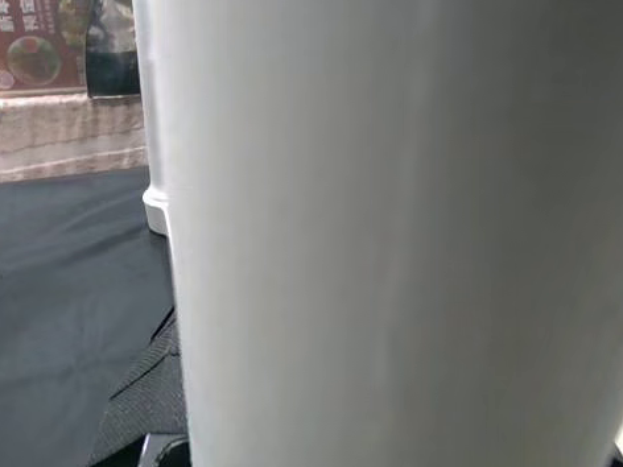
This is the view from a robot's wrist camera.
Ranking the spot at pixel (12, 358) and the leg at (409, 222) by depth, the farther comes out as the spot at pixel (12, 358).
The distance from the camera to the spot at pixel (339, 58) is 4.0 cm.
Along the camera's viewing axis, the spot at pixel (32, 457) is 31.7 cm out.
